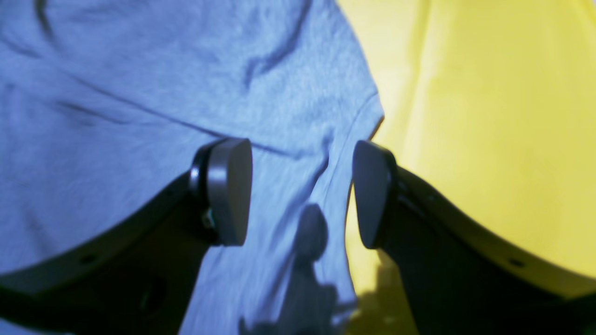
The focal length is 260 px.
> How far does the camera sit from the surface at <74, 24>? (Unit: meters)
0.300 metres
> How far does the camera sit from the surface at <585, 238>? (Unit: meters)
0.198 metres
> How far does the camera sit from the surface at <374, 123>? (Unit: meters)
0.239 metres
> How far does the camera sit from the surface at <132, 184>? (Unit: meters)
0.240 metres
> How far does the camera sit from the surface at <220, 214>? (Unit: meters)
0.087 metres
> How far does the camera sit from the surface at <368, 104>? (Unit: meters)
0.245 metres
